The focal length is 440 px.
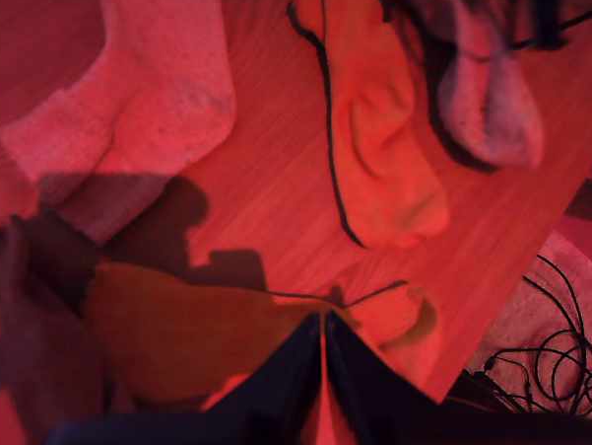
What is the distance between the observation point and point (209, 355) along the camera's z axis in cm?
24.4

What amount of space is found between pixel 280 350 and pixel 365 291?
0.192 metres

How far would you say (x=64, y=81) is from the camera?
0.932ft

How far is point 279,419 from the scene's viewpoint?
0.074m

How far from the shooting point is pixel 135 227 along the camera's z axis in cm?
27.0

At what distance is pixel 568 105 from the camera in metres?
0.370

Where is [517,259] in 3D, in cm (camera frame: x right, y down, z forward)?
(16.1, 2.7, 32.1)

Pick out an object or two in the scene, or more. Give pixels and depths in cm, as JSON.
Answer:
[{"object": "flat pink sock", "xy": [154, 97], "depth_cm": 27.9}]

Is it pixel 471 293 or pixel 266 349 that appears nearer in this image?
pixel 266 349

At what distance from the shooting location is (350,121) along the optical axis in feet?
1.001

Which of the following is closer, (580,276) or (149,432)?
(149,432)

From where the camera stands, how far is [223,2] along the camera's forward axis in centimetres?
32.4

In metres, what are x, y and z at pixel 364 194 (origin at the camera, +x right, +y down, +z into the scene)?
(0.045, -0.018, 0.290)

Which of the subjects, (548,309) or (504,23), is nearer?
(504,23)

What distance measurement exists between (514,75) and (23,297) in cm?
31.0

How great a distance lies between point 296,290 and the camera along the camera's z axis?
28.1cm

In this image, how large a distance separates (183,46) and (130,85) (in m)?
0.052

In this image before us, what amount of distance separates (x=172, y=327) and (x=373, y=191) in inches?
5.85
